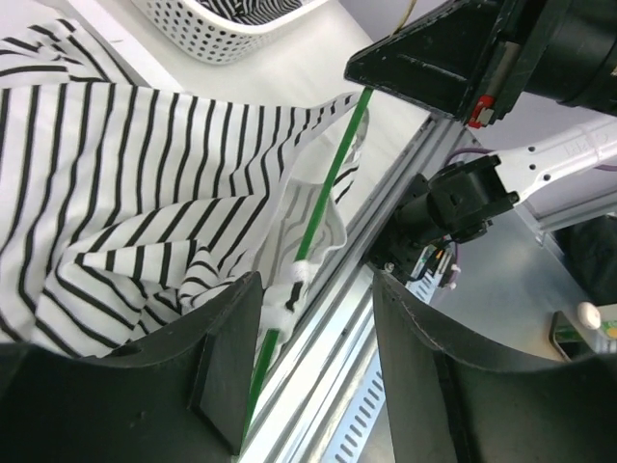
Q1. side-to-side offset of the white basket at [213, 39] from fingertips
A1. 4.4 inches to the left.

Q2. how far ahead of the gripper tips is the white basket at [213, 39] along its axis
A2. 13.1 inches.

